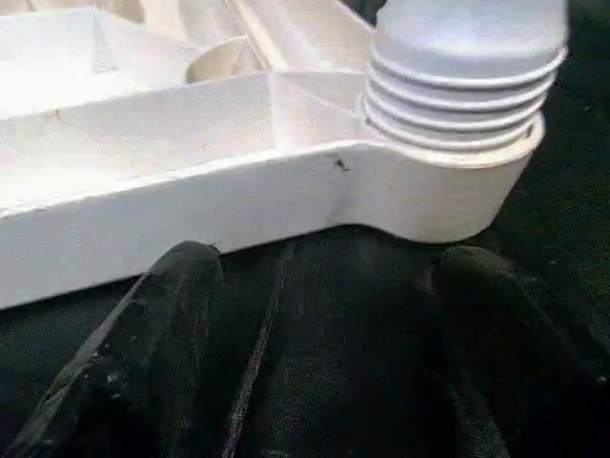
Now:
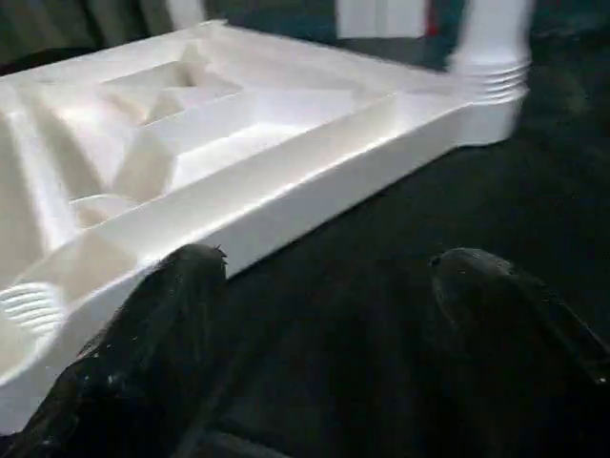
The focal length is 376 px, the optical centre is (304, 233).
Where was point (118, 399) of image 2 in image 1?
on the gripper
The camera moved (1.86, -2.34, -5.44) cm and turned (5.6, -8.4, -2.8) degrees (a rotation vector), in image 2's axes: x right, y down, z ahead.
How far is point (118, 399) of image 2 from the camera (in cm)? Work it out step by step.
Same point in image 1: it moves with the camera, so can't triangulate
Depth: about 6.2 cm
